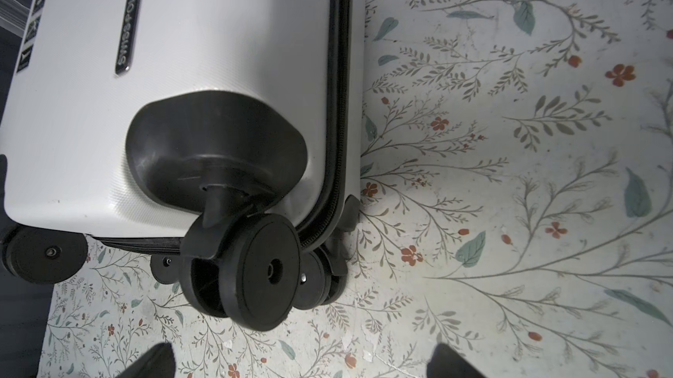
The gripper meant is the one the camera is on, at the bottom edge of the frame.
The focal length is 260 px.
Looking down the gripper's axis, how far ahead of the tips is the black wheel caster seen at (165, 264)? (in centimetres) Tell me briefly.
Answer:
22.6 cm more.
Relative to my gripper, is the black wheel caster seen at (165, 264) on the left or the right? Tell me briefly.
Answer:
Left, I think.
